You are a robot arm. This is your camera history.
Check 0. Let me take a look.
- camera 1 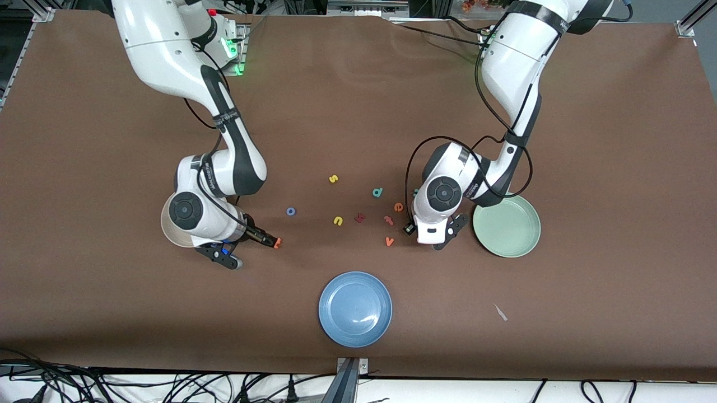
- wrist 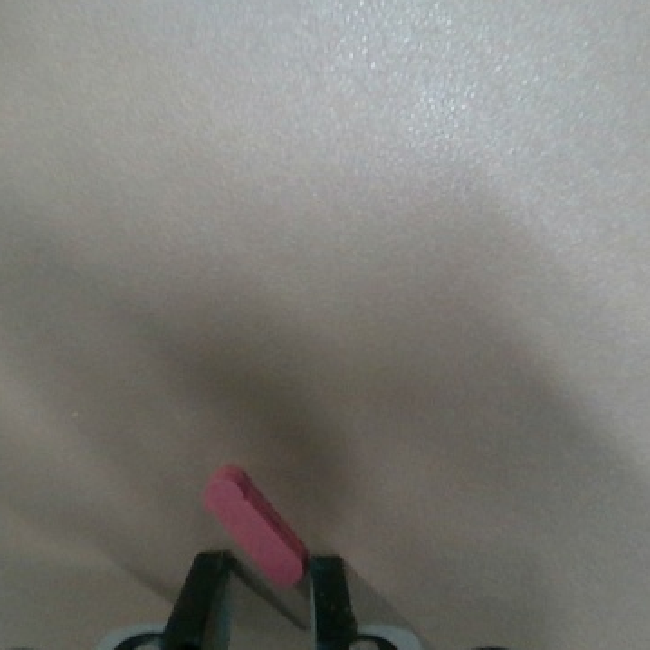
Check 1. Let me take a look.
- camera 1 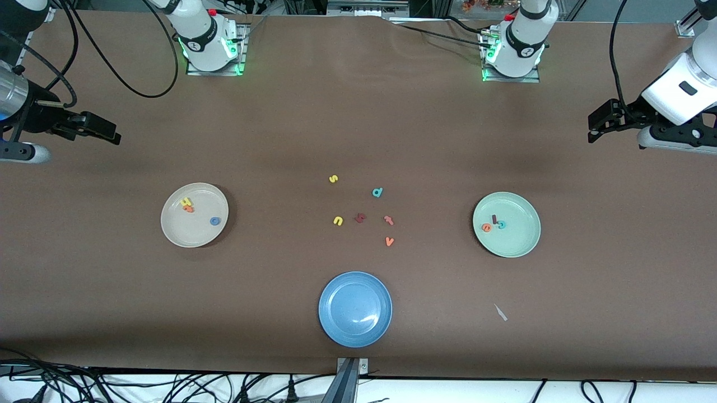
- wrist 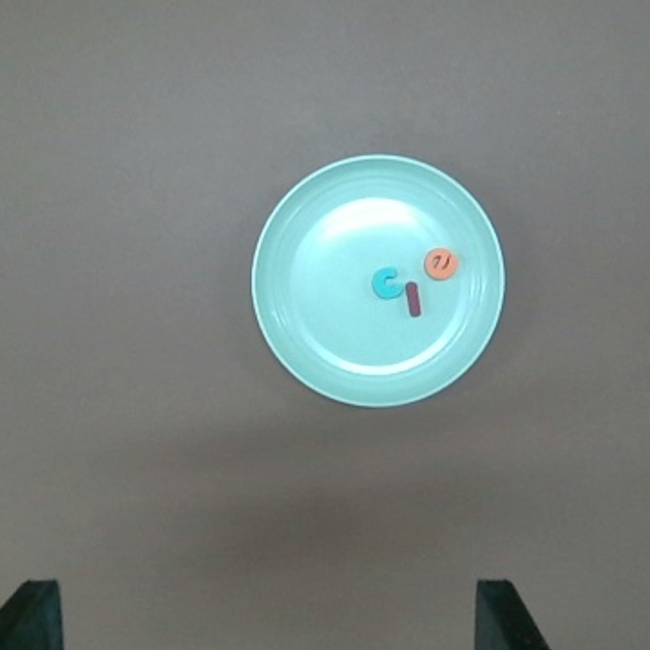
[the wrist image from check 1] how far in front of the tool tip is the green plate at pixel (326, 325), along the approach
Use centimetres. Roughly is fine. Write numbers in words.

forty-one centimetres

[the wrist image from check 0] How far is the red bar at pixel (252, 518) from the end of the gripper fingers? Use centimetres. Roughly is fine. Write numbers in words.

three centimetres

